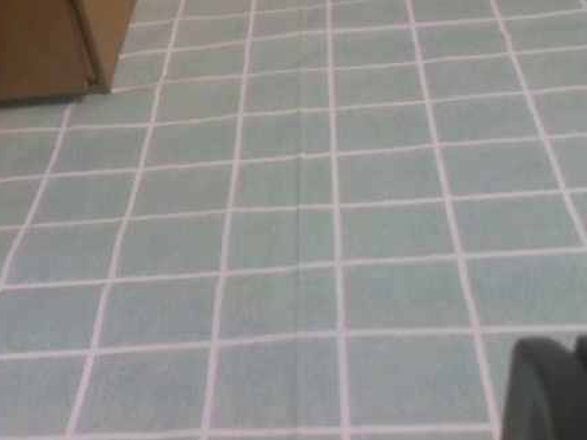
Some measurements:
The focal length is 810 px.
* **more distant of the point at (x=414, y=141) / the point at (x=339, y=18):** the point at (x=339, y=18)
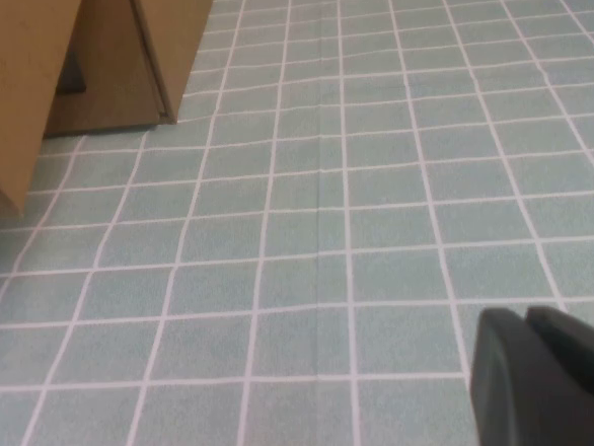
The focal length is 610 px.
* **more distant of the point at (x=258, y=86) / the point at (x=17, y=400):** the point at (x=258, y=86)
